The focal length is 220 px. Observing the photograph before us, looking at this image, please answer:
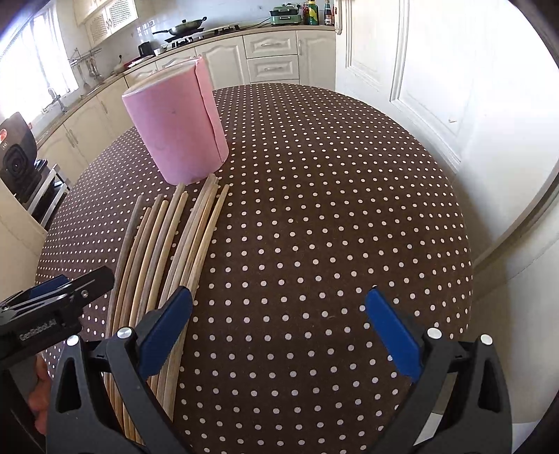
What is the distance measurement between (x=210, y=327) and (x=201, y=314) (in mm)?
11

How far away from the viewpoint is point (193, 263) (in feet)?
0.472

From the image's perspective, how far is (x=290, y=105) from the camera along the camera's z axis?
0.904 ft

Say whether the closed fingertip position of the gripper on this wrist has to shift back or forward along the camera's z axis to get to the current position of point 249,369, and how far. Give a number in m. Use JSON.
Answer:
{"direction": "back", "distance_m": 0.025}

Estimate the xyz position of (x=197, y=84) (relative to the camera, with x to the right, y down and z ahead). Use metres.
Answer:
(-0.065, -0.114, 0.136)

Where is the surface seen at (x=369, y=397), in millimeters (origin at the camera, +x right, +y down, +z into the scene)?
(51, 96, 86)

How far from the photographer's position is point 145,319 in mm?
75

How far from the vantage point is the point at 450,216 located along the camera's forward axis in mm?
146

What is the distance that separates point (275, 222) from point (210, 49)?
1.799 m

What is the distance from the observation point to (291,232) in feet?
0.505

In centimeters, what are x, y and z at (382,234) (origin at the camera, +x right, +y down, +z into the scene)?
(7.5, 0.5, 14.5)

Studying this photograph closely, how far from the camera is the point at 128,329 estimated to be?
6.5cm

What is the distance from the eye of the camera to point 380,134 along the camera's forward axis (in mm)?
218

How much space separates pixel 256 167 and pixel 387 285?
0.151 metres

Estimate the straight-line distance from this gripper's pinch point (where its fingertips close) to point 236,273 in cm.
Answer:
3.2

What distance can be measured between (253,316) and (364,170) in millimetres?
155

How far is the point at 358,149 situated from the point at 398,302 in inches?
6.11

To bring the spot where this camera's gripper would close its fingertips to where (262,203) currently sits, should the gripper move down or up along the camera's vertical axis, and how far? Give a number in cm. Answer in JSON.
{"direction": "up", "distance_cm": 5.6}

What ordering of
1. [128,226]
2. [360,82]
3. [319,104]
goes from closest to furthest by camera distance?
[128,226] < [319,104] < [360,82]

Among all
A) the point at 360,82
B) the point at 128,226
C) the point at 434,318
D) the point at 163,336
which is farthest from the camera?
the point at 360,82

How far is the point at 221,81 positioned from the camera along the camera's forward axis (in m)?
1.440

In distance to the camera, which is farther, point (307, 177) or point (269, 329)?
point (307, 177)

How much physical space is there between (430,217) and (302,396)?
0.161 meters

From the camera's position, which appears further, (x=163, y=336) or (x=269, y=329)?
(x=269, y=329)

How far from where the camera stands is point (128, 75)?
1.240 meters

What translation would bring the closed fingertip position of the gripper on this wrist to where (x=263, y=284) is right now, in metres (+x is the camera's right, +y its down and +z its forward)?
(-0.011, 0.000, 0.004)

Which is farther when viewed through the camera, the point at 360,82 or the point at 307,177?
the point at 360,82
